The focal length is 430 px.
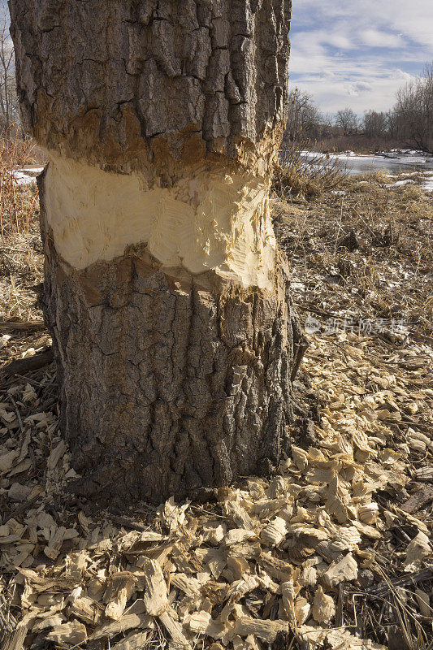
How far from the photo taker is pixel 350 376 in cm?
228

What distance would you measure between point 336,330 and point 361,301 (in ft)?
1.79

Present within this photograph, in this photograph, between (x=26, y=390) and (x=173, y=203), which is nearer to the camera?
(x=173, y=203)

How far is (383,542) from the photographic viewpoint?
1.52 metres

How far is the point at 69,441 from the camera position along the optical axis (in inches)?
68.9

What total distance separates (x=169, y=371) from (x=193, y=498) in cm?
52

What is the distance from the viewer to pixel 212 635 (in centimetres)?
125

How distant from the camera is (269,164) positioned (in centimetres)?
146

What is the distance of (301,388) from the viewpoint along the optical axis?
1.98 meters

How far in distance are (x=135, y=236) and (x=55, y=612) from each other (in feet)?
3.80

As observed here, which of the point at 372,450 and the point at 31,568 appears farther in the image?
the point at 372,450

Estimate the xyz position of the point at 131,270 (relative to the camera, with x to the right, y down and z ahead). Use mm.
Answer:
(-272, -172, 1383)

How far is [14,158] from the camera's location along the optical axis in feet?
15.7

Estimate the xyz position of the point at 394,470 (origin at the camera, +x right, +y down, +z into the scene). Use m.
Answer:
(0.73, 0.60, 1.78)

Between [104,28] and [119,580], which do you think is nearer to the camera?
[104,28]

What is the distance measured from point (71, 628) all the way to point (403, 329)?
2.51 meters

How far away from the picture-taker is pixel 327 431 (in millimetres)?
1879

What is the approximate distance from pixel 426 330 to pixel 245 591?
2228 mm

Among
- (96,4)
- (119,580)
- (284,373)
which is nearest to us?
(96,4)

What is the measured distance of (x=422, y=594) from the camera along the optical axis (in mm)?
1372

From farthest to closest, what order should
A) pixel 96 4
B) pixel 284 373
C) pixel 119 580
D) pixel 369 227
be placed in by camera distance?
1. pixel 369 227
2. pixel 284 373
3. pixel 119 580
4. pixel 96 4

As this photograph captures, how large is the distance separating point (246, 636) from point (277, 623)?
0.32 feet

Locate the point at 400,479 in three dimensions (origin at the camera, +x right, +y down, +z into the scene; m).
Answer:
(0.73, 0.61, 1.72)
